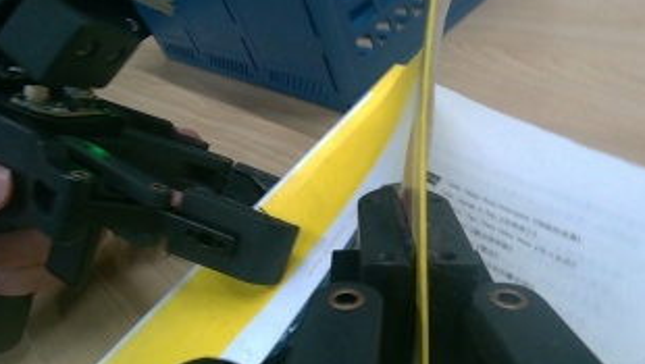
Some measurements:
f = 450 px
**Question:** What distance is there between pixel <498, 202> and the white page seen at <587, 231>, in mm?
**Answer:** 33 millimetres

**Question:** How far does the camera sit from the white page seen at <587, 231>, in mm?
**Answer:** 155 millimetres

**Question:** Is the gap between the camera and pixel <589, 333> smaller than 200 millimetres? (yes/no)
**Answer:** yes

**Question:** Along the camera's optical axis, how much farther is pixel <602, 28> than pixel <417, 325>, in mm?
**Answer:** 179 millimetres

**Question:** Is pixel <300, 23> further away from the camera than pixel <498, 202>? (yes/no)
**Answer:** yes

**Question:** Roughly how far is pixel <589, 333> from pixel <417, 325> in the actual scene, in mm?
**Answer:** 86 millimetres

**Question:** Find the depth of pixel <40, 36>. In mm, please.
**Answer:** 163 millimetres

